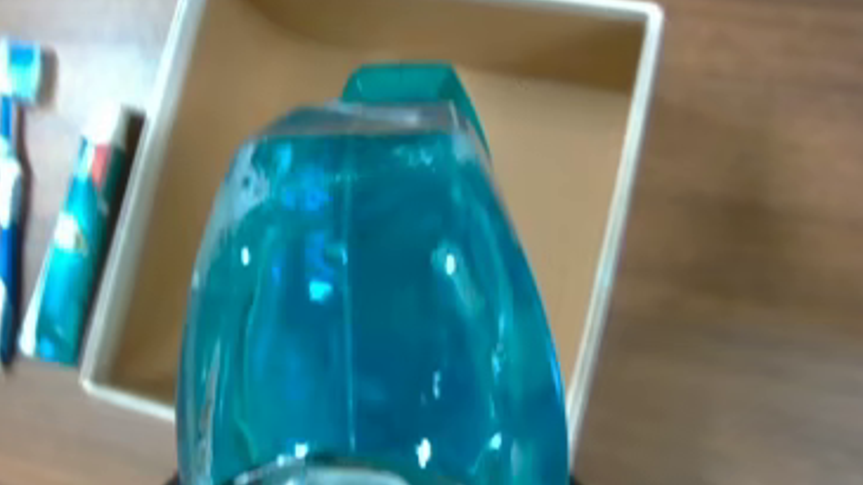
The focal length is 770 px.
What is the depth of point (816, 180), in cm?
34.5
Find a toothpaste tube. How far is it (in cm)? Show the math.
Location: (81, 233)
Edge pixels: (46, 357), (111, 107)
Apparent size = sqrt((111 - 46)**2 + (357 - 107)**2) = 258 px
Actual size ~ 13.9 cm
Distance = focal length * actual size / apparent size = 770 * 13.9 / 258 = 41.5 cm
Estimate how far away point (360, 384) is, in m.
0.075
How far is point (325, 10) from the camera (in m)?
0.352
